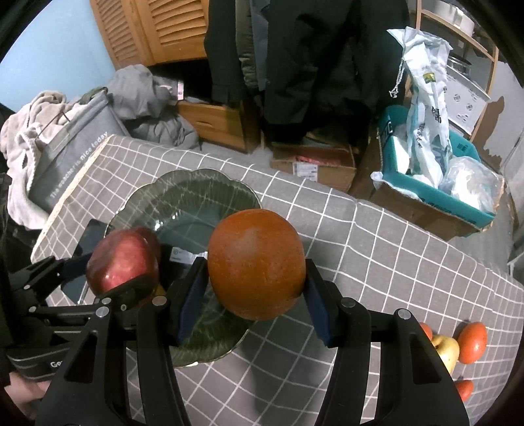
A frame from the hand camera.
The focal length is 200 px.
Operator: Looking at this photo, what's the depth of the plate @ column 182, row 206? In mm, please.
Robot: The camera is 295 millimeters from the plate @ column 182, row 206.
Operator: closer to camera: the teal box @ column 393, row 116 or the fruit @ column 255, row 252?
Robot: The fruit is closer to the camera.
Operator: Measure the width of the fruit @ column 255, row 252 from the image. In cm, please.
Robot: The fruit @ column 255, row 252: about 4.8 centimeters.
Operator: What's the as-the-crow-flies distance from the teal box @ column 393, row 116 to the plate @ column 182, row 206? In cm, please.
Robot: Roughly 52.2 centimeters in a straight line.
